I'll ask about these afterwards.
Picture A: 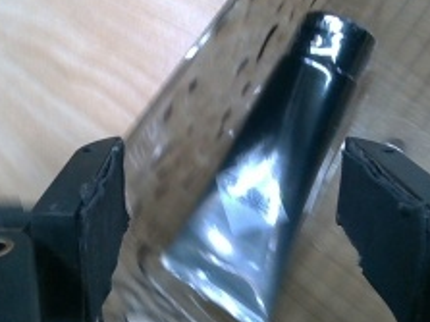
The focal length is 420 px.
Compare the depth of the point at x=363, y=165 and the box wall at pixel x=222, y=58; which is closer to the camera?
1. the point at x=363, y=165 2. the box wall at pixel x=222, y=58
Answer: 1.
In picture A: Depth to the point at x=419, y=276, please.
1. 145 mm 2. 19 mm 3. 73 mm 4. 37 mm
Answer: 3.
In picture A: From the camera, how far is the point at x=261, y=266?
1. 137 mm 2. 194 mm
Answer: 2.
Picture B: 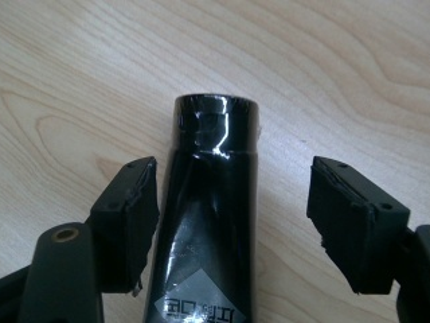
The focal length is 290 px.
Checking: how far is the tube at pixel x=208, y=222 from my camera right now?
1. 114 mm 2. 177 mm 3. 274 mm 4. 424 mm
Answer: 1.
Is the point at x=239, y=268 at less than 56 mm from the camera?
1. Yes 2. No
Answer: 2.
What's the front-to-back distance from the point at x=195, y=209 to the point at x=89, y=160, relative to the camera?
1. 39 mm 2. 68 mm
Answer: 1.
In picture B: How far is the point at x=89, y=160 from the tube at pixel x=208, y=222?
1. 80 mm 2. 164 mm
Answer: 1.
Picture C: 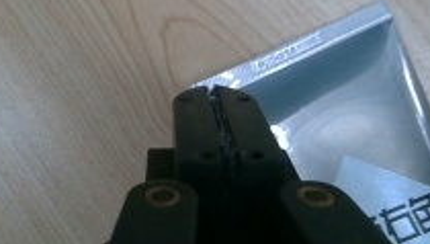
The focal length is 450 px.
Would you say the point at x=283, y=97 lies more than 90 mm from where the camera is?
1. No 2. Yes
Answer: 2.
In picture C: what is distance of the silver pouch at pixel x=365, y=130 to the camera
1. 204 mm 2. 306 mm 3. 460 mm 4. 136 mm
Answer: 4.
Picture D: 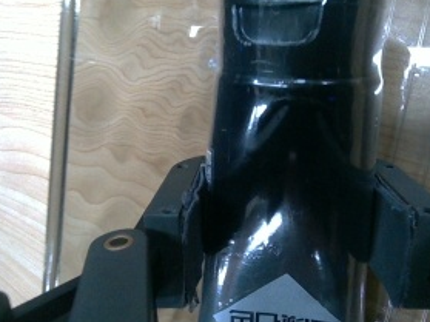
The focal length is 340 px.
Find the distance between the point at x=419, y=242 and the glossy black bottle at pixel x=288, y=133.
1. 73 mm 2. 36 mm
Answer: 2.
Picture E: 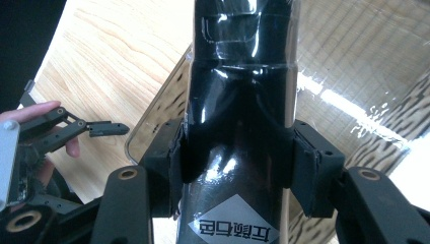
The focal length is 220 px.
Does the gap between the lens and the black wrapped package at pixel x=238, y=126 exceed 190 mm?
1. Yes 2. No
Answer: 2.
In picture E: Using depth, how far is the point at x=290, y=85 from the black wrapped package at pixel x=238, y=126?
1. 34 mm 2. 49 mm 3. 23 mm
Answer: 3.
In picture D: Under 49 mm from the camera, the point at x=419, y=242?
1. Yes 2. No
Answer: 2.
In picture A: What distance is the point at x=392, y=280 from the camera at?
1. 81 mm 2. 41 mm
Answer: 1.
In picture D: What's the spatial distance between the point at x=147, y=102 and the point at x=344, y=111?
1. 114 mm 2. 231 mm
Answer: 1.
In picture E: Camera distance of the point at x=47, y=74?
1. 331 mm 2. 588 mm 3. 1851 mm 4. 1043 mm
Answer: 1.
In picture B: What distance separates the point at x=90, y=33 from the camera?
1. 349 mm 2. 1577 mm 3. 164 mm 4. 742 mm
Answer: 3.
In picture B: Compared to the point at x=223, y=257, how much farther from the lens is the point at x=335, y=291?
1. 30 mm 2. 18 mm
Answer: 1.
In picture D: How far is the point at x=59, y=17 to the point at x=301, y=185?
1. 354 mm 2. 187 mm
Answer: 2.
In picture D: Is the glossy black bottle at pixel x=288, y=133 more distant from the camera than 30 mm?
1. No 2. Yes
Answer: 2.
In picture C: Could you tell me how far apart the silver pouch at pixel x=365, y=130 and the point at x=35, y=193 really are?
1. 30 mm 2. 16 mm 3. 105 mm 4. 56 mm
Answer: 3.
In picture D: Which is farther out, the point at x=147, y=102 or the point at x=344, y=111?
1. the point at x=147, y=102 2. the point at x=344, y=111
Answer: 1.
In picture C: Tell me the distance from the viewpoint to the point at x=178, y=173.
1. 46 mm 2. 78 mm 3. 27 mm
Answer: 2.
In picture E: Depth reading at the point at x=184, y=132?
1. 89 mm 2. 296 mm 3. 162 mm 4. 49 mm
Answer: 1.
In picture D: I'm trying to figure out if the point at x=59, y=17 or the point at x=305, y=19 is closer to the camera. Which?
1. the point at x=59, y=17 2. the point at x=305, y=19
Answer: 2.
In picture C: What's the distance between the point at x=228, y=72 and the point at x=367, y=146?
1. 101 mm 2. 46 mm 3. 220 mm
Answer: 2.
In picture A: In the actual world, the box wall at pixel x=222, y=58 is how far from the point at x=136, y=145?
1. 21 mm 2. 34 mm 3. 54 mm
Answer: 3.
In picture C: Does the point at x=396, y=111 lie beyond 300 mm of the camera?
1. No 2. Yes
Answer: 1.
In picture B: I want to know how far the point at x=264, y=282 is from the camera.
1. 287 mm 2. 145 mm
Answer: 2.
